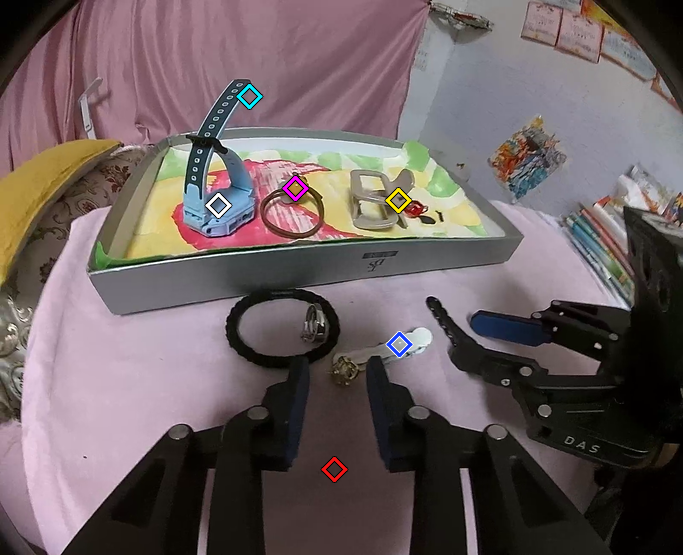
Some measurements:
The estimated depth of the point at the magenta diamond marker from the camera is 19.5 centimeters.
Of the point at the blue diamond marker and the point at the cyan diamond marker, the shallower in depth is the point at the blue diamond marker.
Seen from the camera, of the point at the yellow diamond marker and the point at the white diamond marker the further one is the point at the yellow diamond marker.
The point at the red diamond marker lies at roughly 9.8 centimeters from the camera.
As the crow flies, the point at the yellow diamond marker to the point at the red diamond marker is 18.4 centimeters.
